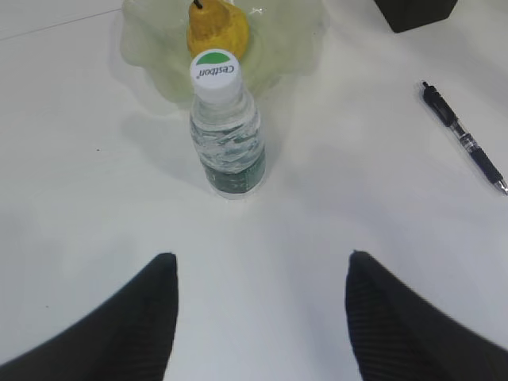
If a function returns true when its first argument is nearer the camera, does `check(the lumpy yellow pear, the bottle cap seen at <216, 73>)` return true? No.
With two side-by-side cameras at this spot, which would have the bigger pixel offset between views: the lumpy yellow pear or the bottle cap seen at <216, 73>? The bottle cap.
